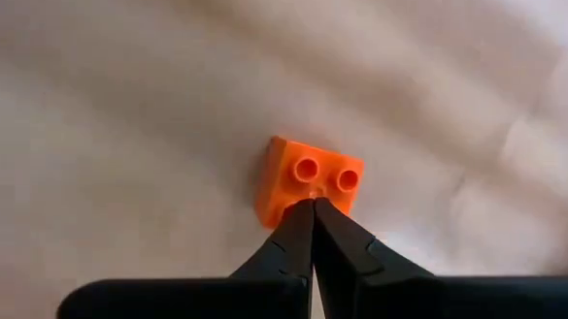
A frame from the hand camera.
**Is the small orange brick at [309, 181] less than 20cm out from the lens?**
yep

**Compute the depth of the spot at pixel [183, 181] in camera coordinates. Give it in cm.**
11.5

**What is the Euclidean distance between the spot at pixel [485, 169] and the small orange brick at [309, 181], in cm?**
9.9

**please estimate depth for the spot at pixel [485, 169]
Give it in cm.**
15.3

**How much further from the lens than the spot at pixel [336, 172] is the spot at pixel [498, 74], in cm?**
2.6

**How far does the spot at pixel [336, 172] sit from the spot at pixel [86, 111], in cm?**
8.8

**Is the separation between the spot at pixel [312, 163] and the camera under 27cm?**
yep

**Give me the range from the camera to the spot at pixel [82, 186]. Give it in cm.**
10.6

